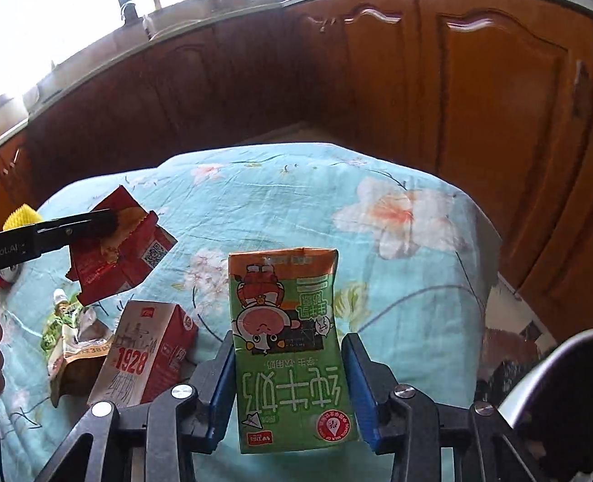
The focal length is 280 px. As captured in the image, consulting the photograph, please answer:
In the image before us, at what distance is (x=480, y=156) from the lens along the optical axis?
535 mm

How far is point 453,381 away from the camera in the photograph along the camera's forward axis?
0.11m

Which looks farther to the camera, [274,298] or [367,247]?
[367,247]

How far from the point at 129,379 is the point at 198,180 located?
9.25 inches

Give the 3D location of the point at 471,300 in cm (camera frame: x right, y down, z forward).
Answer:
(11.2, 3.5, 15.2)

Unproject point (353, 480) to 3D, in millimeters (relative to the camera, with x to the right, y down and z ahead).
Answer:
(27, 106, 90)

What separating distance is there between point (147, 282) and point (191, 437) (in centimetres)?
17.8

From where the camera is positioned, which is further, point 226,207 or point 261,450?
point 226,207

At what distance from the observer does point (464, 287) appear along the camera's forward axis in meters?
0.16

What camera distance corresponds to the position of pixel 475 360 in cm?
12.5

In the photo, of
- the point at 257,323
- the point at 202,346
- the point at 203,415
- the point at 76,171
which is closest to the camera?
the point at 203,415

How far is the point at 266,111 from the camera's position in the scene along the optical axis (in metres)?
1.28

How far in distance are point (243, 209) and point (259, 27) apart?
4.007ft

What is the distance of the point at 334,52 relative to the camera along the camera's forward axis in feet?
2.82

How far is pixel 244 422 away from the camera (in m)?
0.09

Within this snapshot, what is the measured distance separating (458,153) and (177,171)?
0.63 meters

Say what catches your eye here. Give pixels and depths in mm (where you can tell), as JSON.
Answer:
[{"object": "table", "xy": [398, 273], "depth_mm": 168}, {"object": "red-and-white carton", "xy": [144, 355], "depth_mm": 132}, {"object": "white-rimmed bin", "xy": [580, 391]}, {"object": "green milk carton", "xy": [289, 350], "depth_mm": 99}]

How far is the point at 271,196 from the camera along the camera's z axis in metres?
0.25
